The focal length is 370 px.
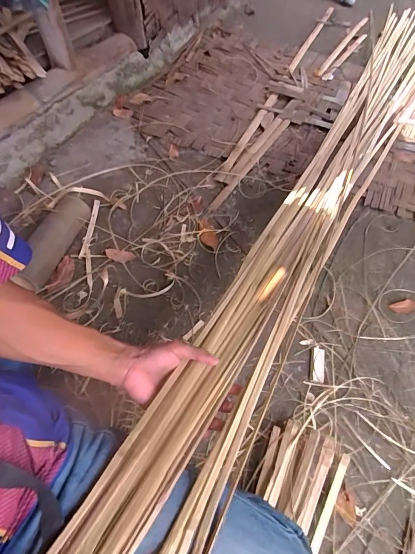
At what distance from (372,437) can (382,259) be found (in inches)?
17.37

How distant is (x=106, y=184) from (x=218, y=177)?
0.315 m

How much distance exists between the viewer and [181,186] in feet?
3.476

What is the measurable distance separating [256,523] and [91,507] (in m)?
0.197

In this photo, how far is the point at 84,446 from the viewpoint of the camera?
1.447 feet

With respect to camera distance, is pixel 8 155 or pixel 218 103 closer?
pixel 8 155

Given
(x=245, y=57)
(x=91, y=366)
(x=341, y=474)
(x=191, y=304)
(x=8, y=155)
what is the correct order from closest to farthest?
1. (x=91, y=366)
2. (x=341, y=474)
3. (x=191, y=304)
4. (x=8, y=155)
5. (x=245, y=57)

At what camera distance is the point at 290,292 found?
2.172 ft

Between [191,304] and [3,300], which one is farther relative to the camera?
[191,304]

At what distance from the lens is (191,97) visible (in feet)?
4.182

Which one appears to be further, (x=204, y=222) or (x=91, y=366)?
(x=204, y=222)

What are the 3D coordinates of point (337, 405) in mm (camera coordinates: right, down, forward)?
(251, 247, 719)

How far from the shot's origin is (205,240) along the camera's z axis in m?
0.955

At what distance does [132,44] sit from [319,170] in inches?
29.59

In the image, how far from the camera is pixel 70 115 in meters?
1.111

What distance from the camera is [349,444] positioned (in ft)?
2.305

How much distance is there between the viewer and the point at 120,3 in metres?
1.121

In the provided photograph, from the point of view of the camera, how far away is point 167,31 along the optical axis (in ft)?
4.280

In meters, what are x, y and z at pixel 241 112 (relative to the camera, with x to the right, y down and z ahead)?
(0.112, -0.543, 1.234)

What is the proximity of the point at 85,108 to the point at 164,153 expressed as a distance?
28.8 centimetres

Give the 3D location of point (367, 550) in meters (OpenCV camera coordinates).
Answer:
(0.261, 0.447, 0.609)

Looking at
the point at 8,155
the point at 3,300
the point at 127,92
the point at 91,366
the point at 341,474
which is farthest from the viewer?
the point at 127,92

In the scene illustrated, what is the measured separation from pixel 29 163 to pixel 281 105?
0.829 m
